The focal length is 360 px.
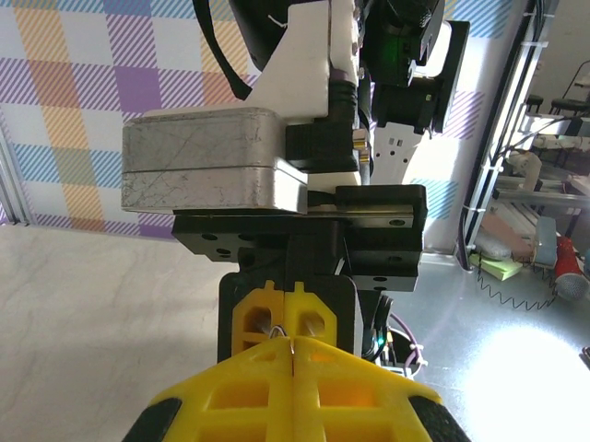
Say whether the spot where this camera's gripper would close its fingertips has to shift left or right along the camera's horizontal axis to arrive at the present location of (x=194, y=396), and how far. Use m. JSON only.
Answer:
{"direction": "left", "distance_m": 0.018}

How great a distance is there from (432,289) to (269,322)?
0.621m

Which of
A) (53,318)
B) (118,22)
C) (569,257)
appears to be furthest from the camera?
(569,257)

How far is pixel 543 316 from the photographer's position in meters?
0.630

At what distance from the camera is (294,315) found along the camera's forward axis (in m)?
0.129

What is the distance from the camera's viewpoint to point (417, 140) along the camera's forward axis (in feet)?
1.429

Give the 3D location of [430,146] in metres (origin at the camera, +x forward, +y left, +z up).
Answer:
(0.704, -0.274, 0.147)

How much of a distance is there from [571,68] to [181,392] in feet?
14.641

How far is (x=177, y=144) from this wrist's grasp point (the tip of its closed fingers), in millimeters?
63

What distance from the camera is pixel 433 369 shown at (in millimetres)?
521

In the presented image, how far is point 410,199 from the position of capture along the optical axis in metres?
0.138

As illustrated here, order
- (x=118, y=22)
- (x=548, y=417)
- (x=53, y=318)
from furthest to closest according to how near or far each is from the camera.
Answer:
(x=118, y=22) → (x=53, y=318) → (x=548, y=417)

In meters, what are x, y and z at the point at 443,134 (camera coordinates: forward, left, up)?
(0.691, -0.296, 0.168)

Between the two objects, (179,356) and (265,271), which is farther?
(179,356)

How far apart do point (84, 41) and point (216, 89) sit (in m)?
0.265

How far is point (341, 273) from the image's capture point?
154 millimetres

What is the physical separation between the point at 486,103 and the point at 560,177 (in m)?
0.758

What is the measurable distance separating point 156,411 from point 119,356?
20.67 inches

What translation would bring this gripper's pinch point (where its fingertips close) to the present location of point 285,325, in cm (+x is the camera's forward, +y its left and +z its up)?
(3.7, 0.2, -0.2)

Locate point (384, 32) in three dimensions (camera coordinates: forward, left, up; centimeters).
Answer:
(20.9, -5.5, 11.1)

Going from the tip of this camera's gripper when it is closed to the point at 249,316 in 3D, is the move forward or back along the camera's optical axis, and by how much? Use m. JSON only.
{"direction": "forward", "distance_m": 0.041}

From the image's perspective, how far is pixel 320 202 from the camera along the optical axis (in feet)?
0.472

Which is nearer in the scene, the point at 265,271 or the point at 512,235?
the point at 265,271

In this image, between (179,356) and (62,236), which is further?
(62,236)

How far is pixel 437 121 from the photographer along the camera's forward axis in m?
0.423

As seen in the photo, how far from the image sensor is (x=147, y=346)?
20.86 inches

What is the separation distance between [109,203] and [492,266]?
0.857 meters
